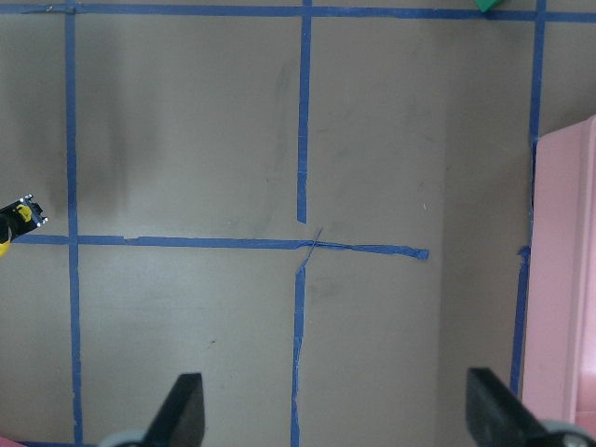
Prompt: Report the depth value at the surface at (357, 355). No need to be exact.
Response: 18 inches

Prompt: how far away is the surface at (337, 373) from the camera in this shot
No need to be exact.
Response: 19 inches

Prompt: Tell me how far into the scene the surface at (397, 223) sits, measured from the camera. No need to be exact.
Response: 18 inches

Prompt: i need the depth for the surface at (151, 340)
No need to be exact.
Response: 19 inches

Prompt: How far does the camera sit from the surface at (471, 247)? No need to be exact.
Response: 18 inches

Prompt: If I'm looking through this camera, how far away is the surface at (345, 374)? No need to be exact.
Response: 19 inches

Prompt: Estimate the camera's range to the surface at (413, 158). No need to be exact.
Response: 18 inches

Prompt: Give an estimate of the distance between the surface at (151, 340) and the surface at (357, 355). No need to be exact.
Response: 9 inches

